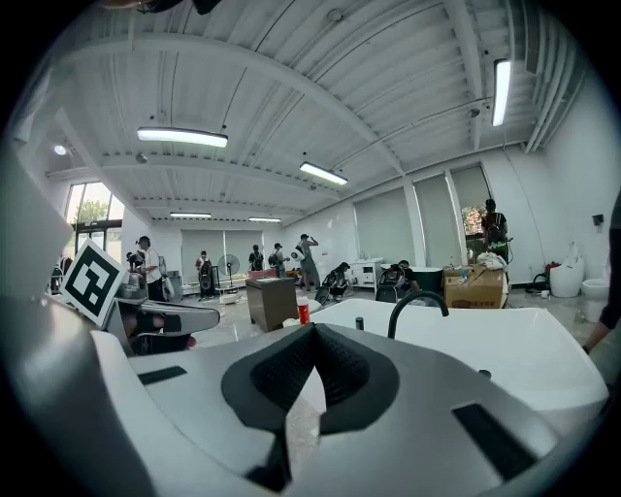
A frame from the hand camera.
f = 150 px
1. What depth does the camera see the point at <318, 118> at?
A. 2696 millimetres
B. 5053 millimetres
A.
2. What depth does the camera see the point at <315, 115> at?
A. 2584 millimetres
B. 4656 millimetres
A.
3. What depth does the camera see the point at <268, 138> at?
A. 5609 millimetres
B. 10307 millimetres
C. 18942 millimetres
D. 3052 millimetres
D.
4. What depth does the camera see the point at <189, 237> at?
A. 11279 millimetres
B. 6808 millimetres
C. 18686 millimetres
B.
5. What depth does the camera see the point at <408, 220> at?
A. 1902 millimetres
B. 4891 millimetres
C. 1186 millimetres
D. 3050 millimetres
B.
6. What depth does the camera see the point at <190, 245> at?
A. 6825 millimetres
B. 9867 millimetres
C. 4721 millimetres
A.
